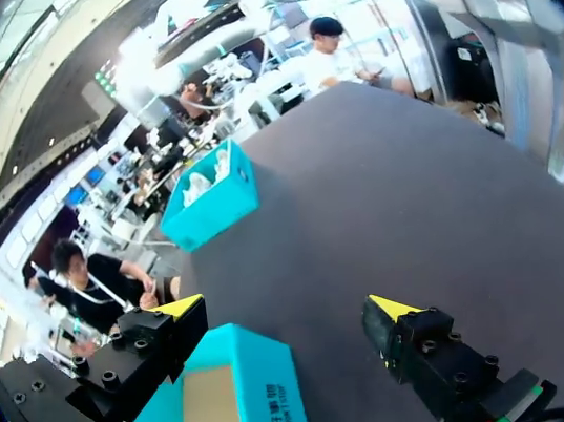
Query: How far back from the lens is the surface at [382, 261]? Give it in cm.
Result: approx. 34.5 cm
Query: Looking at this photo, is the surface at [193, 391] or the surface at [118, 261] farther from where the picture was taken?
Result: the surface at [118, 261]
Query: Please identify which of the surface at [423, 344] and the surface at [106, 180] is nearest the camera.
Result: the surface at [423, 344]
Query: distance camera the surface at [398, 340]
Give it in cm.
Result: approx. 6.7 cm
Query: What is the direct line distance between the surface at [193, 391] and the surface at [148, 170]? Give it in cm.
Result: approx. 264.9 cm
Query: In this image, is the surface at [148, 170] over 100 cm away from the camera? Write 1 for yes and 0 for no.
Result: 1
